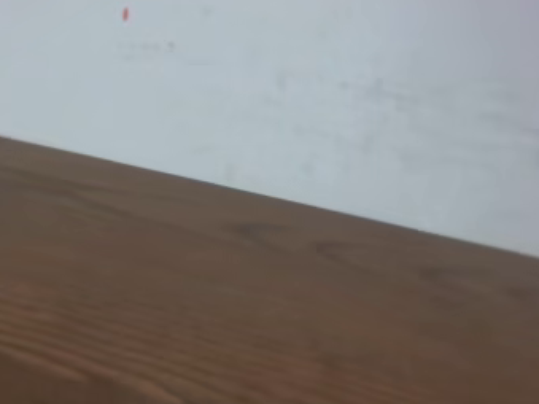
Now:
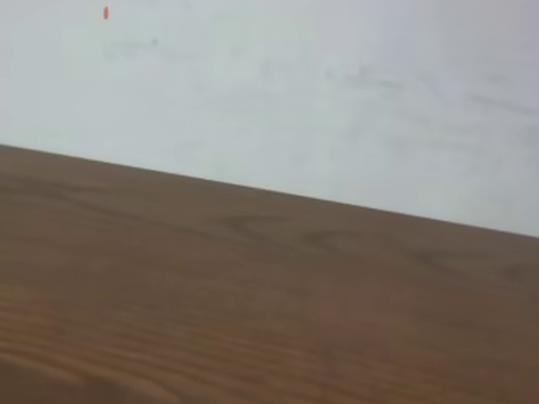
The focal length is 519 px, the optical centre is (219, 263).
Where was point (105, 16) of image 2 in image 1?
[124, 18]
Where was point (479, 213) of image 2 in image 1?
[486, 232]
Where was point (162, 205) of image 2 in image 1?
[172, 208]
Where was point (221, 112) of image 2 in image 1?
[235, 118]
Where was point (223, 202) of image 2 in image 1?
[232, 208]
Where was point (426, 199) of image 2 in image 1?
[434, 215]
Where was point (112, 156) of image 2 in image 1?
[123, 157]
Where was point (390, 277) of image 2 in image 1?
[395, 291]
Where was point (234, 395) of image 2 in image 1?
[237, 401]
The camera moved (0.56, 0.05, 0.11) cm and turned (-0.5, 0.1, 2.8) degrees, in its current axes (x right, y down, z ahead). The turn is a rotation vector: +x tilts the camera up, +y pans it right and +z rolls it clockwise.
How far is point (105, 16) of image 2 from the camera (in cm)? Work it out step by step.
In image 1: (124, 18)
Lens distortion: small
With the camera's turn undone = (124, 18) rotated by (0.5, -0.1, -2.8) degrees = (111, 17)
Parallax in x = 111 − 105 = 6 px, too small to triangulate
Depth ≈ 54.2 cm
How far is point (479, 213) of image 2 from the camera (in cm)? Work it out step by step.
In image 1: (486, 232)
Lens distortion: small
With the camera's turn undone = (486, 232) rotated by (0.5, -0.1, -2.8) degrees = (483, 214)
Parallax in x = 483 − 479 = 4 px, too small to triangulate
Depth ≈ 60.4 cm
